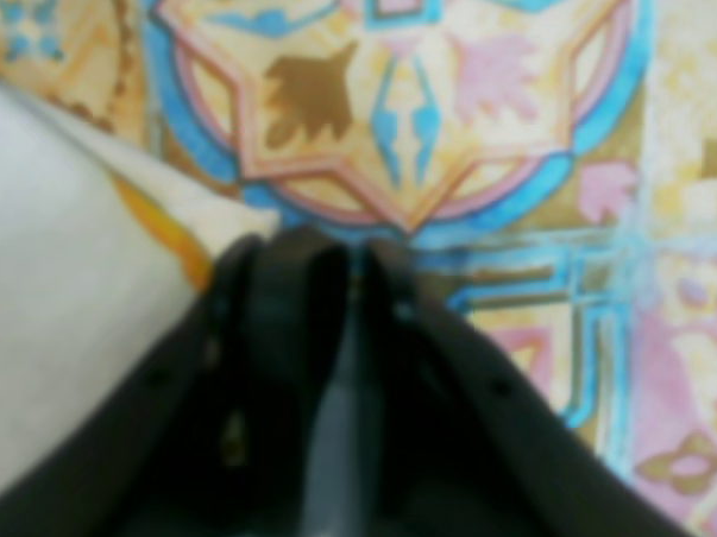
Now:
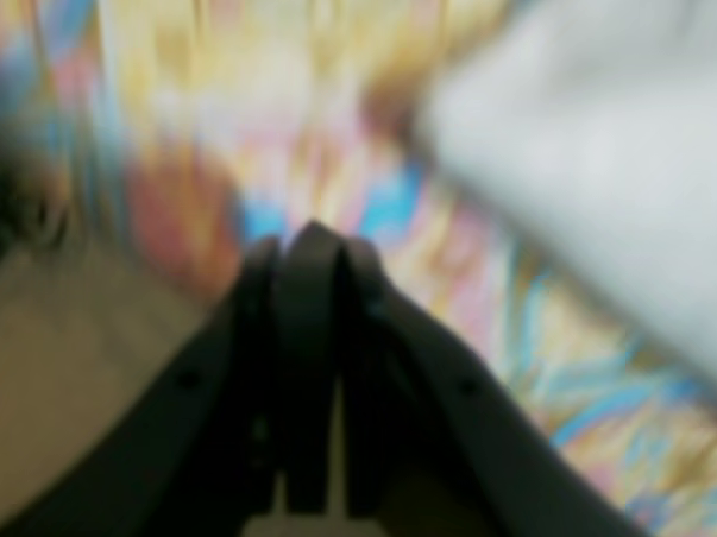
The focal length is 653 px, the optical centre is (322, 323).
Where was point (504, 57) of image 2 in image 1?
out of view
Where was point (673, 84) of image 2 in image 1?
out of view
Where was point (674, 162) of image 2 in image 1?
out of view
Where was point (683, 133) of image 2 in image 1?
out of view
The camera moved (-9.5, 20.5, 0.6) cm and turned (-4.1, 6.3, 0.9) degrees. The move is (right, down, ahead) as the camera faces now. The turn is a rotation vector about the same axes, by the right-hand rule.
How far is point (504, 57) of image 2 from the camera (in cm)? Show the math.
In image 1: out of view, so can't triangulate
Estimated depth: about 15.3 cm
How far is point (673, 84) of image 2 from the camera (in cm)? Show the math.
In image 1: out of view, so can't triangulate
Estimated depth: about 16.0 cm
